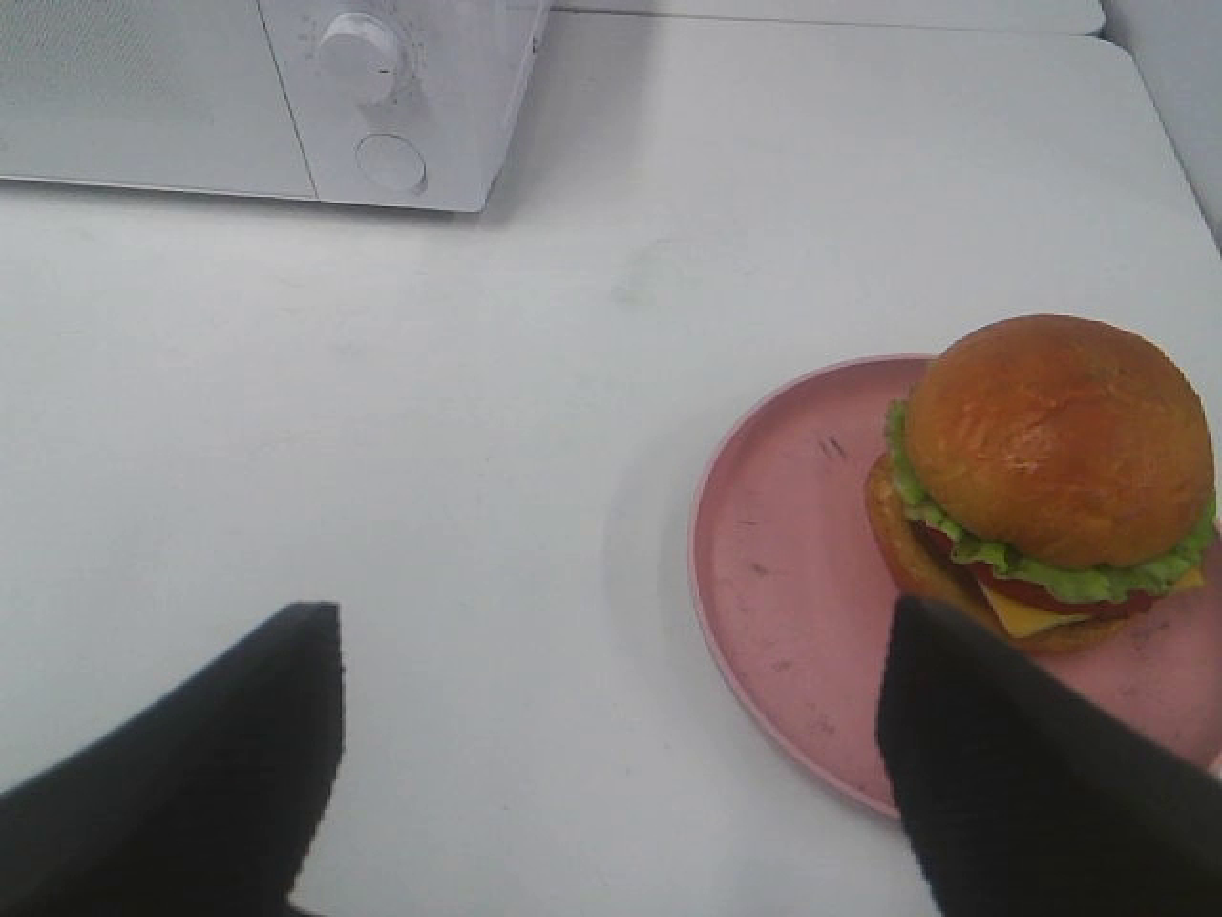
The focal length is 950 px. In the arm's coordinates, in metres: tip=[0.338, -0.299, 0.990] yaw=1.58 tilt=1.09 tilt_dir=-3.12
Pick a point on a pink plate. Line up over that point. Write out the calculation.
Pink plate: at (781, 572)
Going straight down, the gripper lands: below the image
Error right in the image: about 0.070 m
Error up in the image: about 0.150 m
Image right, in the arm's axes = (cos(yaw), sin(yaw)) = (cos(1.58), sin(1.58)) = (-0.009, 1.000)
Image up, in the arm's axes = (-sin(yaw), cos(yaw)) = (-1.000, -0.009)
Move = error right * image right + error up * image up = 0.070 * (-0.009, 1.000) + 0.150 * (-1.000, -0.009) = (-0.151, 0.069) m
Goal = tip + move = (0.338, -0.299) + (-0.151, 0.069) = (0.187, -0.230) m
Length of the move = sqrt((-0.151)^2 + 0.069^2) = 0.166 m
Already lined up (within 0.02 m)? 0.166 >= 0.02, so no
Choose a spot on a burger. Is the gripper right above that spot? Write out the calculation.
Burger: at (1053, 480)
Going straight down, the gripper lands: below the image
Error right in the image: about 0.135 m
Error up in the image: about 0.120 m
Image right, in the arm's axes = (cos(yaw), sin(yaw)) = (cos(1.58), sin(1.58)) = (-0.009, 1.000)
Image up, in the arm's axes = (-sin(yaw), cos(yaw)) = (-1.000, -0.009)
Move = error right * image right + error up * image up = 0.135 * (-0.009, 1.000) + 0.120 * (-1.000, -0.009) = (-0.121, 0.134) m
Goal = tip + move = (0.338, -0.299) + (-0.121, 0.134) = (0.217, -0.165) m
Length of the move = sqrt((-0.121)^2 + 0.134^2) = 0.181 m
Lined up (within 0.02 m)? 0.181 >= 0.02, so no
